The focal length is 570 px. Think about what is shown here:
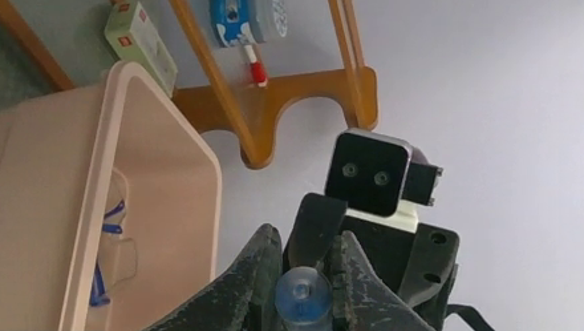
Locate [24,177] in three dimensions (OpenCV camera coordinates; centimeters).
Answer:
(-20.1, 0.9, 44.6)

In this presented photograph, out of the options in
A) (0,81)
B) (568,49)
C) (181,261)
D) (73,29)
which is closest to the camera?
(0,81)

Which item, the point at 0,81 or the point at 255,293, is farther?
the point at 0,81

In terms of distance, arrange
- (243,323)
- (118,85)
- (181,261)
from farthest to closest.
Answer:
1. (181,261)
2. (118,85)
3. (243,323)

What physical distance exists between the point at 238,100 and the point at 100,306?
0.929 ft

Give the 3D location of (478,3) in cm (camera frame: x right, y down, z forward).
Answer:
(26.4, -22.8, 79.1)

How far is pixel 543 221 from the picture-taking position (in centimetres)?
76.2

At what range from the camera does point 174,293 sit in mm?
580

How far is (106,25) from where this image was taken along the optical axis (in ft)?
2.275

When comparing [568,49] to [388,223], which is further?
[568,49]

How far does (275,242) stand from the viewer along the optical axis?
0.129 metres

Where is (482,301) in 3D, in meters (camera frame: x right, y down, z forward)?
(0.267, 0.189, 0.781)

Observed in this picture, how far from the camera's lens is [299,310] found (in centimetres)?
10.7

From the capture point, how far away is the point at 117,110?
43.9cm

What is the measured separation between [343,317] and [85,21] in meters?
0.650

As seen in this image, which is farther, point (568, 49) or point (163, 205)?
point (568, 49)

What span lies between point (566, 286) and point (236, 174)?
49.6 cm

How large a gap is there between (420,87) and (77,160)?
52.0cm

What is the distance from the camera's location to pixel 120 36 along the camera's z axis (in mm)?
666

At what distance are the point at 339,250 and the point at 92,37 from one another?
0.623 m

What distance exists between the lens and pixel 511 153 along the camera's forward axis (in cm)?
77.4

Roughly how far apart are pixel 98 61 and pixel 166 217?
207 mm

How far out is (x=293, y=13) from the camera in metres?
0.859
